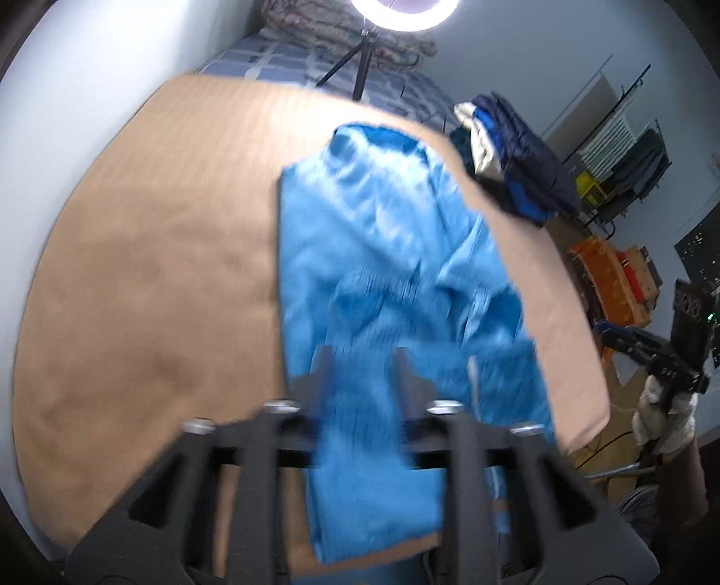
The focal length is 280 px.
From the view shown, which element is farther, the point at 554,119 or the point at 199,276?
the point at 554,119

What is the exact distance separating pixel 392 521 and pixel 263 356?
182 millimetres

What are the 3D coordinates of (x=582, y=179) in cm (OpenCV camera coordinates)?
(189.5, -90.0, 167.3)

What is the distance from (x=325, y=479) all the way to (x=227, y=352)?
0.13 meters

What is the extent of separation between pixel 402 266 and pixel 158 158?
1.150ft

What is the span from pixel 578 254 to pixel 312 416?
82.43 inches

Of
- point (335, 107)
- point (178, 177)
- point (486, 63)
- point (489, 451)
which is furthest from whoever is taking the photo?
point (486, 63)

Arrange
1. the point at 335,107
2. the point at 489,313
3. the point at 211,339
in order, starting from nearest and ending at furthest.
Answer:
the point at 211,339 < the point at 489,313 < the point at 335,107

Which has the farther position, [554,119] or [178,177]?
[554,119]

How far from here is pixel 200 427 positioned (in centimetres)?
6.5

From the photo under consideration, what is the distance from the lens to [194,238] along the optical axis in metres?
0.24

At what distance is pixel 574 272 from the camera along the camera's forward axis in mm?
1500

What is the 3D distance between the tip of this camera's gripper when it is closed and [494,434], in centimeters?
7.6

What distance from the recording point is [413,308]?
275 millimetres

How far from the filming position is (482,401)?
0.26m

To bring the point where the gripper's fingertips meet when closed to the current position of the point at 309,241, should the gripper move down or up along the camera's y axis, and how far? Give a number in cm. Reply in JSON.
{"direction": "up", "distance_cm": 7.8}

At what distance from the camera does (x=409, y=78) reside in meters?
1.03

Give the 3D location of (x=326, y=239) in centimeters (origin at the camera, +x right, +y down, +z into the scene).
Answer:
(-3.6, -4.7, 28.1)

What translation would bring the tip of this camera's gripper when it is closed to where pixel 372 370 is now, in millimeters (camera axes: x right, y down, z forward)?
(9, 38, 95)

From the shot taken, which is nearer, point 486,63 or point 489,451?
point 489,451

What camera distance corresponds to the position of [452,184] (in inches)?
17.54

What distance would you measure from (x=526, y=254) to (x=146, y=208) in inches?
25.59

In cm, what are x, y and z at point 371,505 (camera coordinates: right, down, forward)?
(0.8, 18.1, 17.2)

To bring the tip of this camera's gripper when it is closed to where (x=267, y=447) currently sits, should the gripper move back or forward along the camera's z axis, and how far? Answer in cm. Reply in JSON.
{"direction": "back", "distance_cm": 7.0}

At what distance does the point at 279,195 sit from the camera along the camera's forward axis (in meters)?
0.31

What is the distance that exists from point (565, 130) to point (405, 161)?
235.5 centimetres

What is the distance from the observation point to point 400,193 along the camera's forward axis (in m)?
0.38
